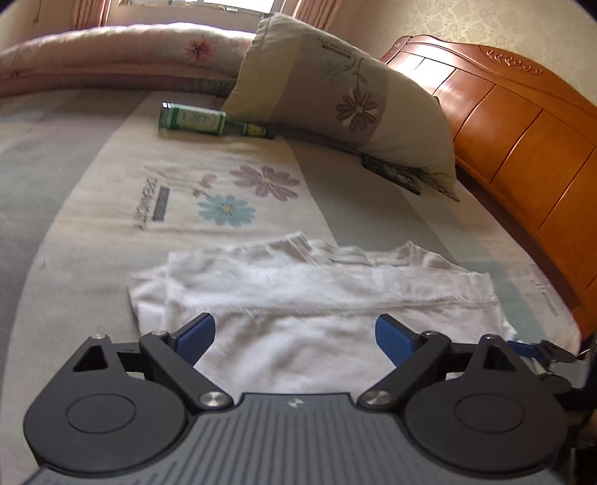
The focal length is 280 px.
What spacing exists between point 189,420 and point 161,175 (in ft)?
1.197

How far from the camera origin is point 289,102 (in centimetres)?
53.6

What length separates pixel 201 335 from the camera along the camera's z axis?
126 mm

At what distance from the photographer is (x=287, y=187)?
42.8 centimetres

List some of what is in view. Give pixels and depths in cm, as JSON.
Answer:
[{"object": "folded pink quilt", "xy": [112, 52], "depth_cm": 48.9}]

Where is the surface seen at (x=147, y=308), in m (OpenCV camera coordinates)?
(-0.116, 0.044, 0.194)

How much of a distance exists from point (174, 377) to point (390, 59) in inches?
75.10

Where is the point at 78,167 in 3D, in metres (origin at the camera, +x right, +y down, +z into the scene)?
(-0.311, -0.122, 0.296)

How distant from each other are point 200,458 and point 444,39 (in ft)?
6.039

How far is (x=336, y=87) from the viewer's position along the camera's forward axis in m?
0.540

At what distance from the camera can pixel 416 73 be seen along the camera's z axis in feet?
3.834

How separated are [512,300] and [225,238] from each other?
0.515 meters

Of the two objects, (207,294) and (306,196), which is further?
(306,196)

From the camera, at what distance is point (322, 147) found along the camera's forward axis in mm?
611

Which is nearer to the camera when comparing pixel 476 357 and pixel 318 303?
pixel 476 357

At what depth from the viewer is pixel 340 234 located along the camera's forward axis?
1.232 feet

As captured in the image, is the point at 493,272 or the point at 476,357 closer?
the point at 476,357

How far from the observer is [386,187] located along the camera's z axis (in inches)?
22.24
